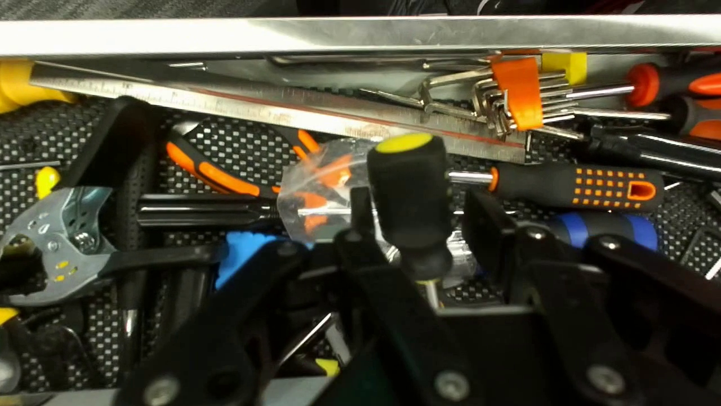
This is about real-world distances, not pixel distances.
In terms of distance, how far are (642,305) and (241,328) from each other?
0.326ft

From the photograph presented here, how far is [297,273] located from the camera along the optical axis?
0.113 m

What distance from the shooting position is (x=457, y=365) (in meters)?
0.071

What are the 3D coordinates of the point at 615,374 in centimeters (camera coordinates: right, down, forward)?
(4.3, 2.8, 6.9)

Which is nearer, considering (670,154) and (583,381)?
(583,381)

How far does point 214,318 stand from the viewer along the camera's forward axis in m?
0.091

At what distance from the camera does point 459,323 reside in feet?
0.295

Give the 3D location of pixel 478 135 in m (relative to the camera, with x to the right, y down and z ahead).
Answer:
(0.080, -0.048, 0.283)

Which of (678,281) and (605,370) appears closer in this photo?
(605,370)

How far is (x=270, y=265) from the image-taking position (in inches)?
4.36

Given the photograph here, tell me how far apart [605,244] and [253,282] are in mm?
98

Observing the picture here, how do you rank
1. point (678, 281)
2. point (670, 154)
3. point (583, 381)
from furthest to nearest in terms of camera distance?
1. point (670, 154)
2. point (678, 281)
3. point (583, 381)

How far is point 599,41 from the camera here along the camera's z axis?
0.247 metres

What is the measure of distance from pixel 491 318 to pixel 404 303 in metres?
0.020

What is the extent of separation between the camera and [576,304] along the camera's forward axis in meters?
0.087

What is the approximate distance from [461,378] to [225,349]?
0.148ft

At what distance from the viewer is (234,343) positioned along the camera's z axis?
0.083 metres

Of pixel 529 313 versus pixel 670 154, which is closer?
pixel 529 313

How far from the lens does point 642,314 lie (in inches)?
4.19

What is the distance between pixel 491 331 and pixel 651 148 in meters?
0.260

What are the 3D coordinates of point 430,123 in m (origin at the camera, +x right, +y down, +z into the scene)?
(0.047, -0.056, 0.282)

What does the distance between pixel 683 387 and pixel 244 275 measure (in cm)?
9.5

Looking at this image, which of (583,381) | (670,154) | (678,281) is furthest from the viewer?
(670,154)
